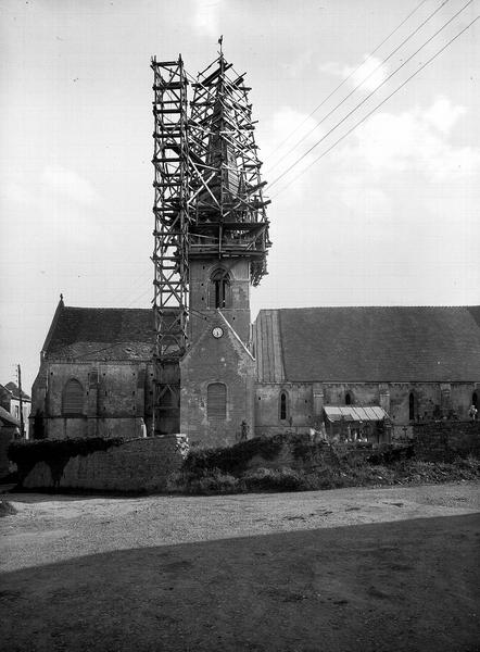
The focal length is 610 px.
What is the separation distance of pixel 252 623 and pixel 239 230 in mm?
31708

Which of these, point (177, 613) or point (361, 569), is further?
point (361, 569)

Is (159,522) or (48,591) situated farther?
(159,522)

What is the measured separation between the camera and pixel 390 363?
37.8 meters

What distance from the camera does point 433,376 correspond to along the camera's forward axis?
37000mm

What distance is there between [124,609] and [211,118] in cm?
3615

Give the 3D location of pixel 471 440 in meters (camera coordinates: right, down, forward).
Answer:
(10.31, 5.09, 26.98)

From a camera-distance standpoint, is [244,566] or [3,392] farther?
[3,392]

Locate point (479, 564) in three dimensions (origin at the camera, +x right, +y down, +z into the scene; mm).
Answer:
(4710, 4689, 11938)

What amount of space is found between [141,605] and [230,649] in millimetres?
2343

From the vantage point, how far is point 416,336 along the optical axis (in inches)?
1561

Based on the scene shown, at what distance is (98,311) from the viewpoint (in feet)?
142

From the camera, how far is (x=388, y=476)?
976 inches

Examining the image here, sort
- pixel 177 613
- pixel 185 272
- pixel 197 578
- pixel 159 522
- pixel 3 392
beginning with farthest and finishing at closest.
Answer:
pixel 3 392 → pixel 185 272 → pixel 159 522 → pixel 197 578 → pixel 177 613

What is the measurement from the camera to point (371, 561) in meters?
12.4

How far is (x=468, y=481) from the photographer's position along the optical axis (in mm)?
24297

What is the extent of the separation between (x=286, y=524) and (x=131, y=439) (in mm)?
13066

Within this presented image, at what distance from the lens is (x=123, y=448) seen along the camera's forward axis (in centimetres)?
2836

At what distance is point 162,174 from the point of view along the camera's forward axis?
127 ft

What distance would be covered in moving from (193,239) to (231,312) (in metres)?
5.38

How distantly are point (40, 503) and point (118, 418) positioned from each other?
13716 mm

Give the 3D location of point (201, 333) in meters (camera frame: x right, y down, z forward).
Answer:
(-2.21, 0.40, 34.72)

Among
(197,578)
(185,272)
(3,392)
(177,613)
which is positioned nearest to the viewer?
(177,613)
